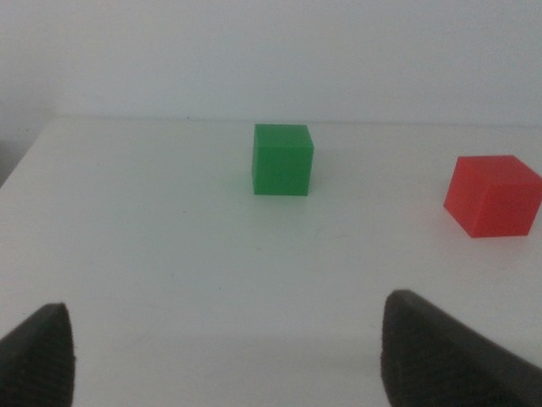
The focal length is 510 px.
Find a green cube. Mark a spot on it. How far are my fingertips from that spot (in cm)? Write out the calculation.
Where the fingertips would meet: pixel (232, 337), depth ≈ 11.9 cm
Green cube: pixel (282, 159), depth ≈ 47.4 cm
Ahead = object depth - fingertip depth = 47.4 - 11.9 = 35.5 cm
Right of the fingertips ≈ 5.9 cm
Down from the fingertips ≈ -7.2 cm
Distance = sqrt(ahead^2 + right^2 + down^2) = sqrt(35.5^2 + 5.9^2 + (-7.2)^2) = 36.7 cm
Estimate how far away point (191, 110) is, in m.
0.637
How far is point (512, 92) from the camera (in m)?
0.617
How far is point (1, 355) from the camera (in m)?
0.092
